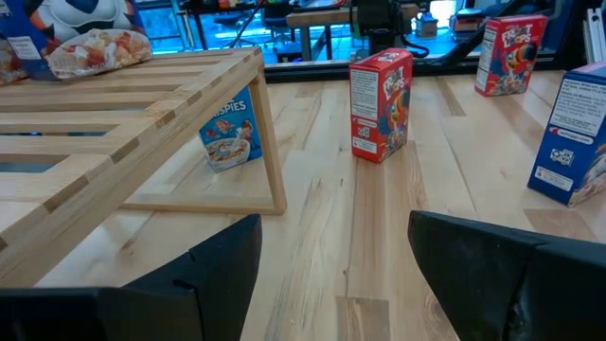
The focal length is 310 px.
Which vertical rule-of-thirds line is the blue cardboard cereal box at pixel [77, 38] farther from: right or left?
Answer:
right
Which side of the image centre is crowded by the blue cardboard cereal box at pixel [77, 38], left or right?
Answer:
left
